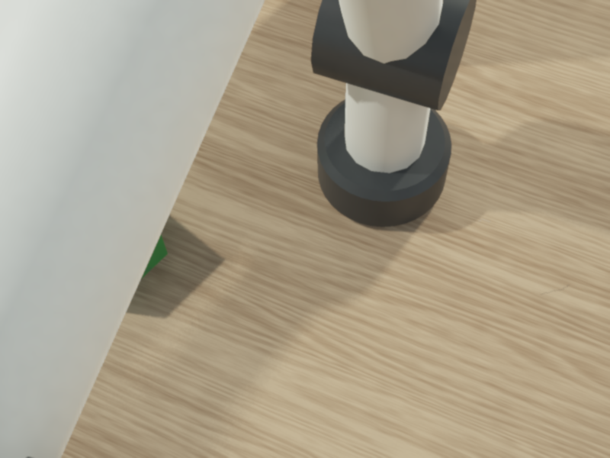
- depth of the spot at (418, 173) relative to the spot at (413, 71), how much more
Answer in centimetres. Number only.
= 8.5
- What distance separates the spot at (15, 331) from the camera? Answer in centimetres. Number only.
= 12.6
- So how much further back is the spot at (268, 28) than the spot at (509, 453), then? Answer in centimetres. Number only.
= 12.9
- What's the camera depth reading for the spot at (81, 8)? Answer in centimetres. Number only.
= 13.3
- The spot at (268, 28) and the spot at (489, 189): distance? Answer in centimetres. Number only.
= 17.2
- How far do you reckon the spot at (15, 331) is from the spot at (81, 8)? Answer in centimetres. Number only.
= 4.8
